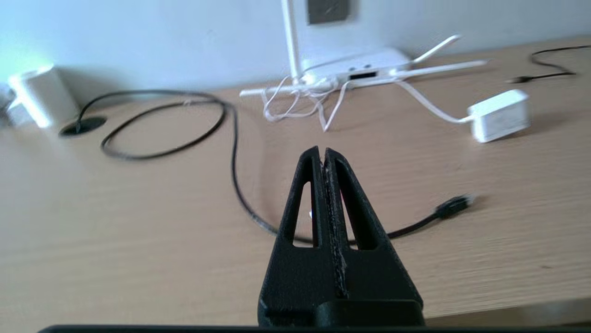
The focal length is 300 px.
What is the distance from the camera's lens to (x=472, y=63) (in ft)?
1.841

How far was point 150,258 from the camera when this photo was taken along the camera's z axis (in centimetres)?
31.5

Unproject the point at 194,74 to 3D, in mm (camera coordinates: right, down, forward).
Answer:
(-224, -214, 661)

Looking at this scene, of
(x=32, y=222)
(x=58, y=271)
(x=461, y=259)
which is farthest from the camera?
(x=32, y=222)

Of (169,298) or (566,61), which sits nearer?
(169,298)

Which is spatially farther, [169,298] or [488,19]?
[488,19]

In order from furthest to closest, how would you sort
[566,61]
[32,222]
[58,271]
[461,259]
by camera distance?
1. [566,61]
2. [32,222]
3. [58,271]
4. [461,259]

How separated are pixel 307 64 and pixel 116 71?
1.378 feet

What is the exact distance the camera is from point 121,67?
0.648 m

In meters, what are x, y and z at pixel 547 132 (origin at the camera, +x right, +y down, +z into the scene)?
(0.336, -0.052, 0.393)

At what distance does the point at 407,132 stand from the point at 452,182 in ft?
0.394

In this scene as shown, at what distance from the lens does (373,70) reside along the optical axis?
574 mm

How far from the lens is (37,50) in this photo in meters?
0.623

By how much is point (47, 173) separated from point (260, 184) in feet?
1.193

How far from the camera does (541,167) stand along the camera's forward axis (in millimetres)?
343

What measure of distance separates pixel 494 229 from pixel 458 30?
0.496 m

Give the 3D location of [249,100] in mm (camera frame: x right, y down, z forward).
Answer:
(-92, -140, 591)

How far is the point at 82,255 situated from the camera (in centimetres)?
32.8

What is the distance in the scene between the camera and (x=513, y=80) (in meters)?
0.514

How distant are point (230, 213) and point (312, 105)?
10.77 inches

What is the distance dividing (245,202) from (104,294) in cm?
16.8

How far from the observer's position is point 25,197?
16.96 inches

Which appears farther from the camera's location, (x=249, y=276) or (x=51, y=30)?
(x=51, y=30)
